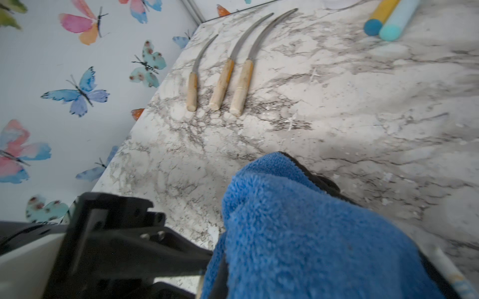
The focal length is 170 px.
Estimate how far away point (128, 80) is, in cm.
55.9
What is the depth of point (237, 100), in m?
0.316
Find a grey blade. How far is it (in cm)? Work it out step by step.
Position in the image: (248, 31)
Edges: (230, 57), (264, 16)
Size in pixels = sqrt((264 - 230)^2 + (57 - 16)^2) = 53 px
Physical size ≈ 13.9 cm
Distance from the camera = focal length * physical size / size in pixels = 170 * 13.9 / 53 = 44.6 cm
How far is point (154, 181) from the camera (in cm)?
37.4
